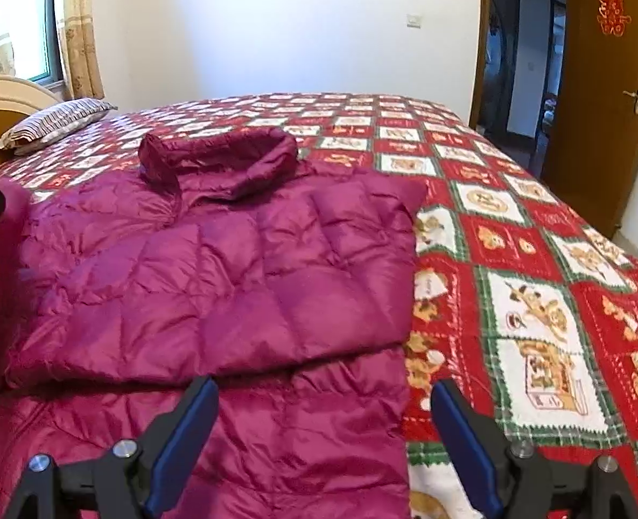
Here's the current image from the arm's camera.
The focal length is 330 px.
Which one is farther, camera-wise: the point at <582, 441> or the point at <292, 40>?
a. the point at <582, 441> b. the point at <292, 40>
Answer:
b
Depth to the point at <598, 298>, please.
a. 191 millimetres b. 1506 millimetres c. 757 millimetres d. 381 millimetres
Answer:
a
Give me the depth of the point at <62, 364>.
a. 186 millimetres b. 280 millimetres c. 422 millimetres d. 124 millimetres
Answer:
d
